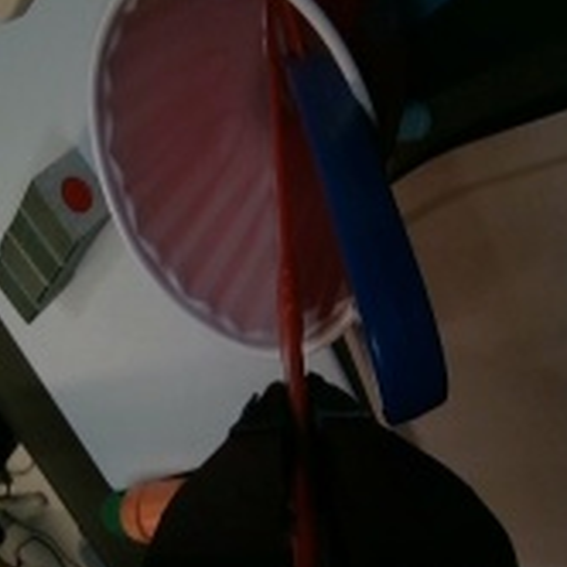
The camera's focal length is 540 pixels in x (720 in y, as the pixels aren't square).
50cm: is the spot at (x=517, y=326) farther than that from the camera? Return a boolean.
false
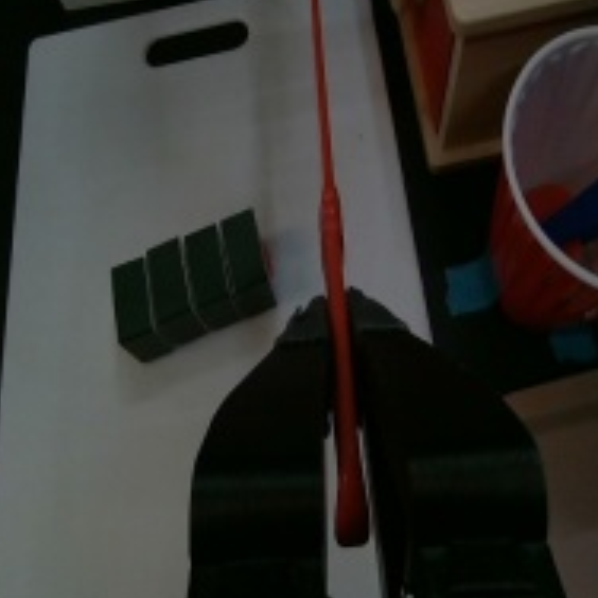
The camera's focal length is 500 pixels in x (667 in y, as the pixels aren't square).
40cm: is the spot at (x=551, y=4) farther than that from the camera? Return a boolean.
false
